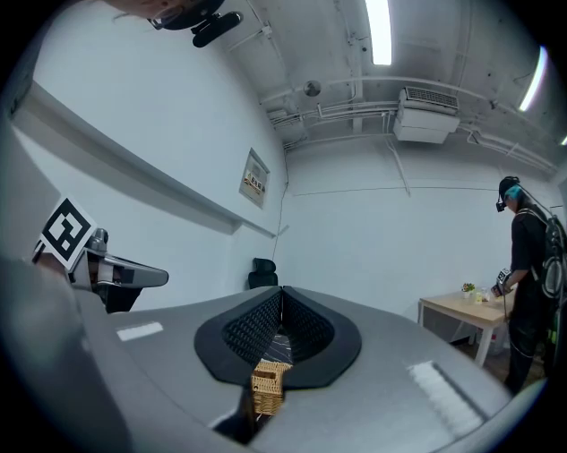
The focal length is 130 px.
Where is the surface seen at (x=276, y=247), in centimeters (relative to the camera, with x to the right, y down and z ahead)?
(-9.8, 28.8, 182.5)

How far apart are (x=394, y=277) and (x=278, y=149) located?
2.261m

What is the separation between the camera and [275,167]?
176.3 centimetres

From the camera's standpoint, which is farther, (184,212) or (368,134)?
(368,134)

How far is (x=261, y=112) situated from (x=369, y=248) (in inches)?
84.12

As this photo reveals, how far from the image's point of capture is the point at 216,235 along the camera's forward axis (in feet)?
3.509

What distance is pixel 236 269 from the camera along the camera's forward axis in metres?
1.155

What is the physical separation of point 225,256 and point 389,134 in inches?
107.98

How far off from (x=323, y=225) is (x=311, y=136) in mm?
1575

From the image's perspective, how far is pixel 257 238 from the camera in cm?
145.6

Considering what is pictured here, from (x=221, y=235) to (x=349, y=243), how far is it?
1.377 m

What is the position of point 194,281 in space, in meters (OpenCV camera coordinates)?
(-0.653, 0.412, 0.856)

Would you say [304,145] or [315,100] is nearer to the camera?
[315,100]

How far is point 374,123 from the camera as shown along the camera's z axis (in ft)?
5.309

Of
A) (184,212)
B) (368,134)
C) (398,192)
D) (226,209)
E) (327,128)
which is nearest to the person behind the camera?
(184,212)

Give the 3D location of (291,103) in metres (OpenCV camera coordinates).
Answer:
(0.104, -1.609, 1.372)

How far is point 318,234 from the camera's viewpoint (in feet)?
5.463

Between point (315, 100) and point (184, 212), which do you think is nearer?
point (184, 212)

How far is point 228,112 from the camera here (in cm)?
91.6

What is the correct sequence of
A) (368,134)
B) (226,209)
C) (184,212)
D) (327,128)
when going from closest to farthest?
1. (184,212)
2. (226,209)
3. (368,134)
4. (327,128)

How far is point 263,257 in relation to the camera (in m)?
1.561

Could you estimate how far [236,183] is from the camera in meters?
1.085

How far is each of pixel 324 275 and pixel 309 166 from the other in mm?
1594
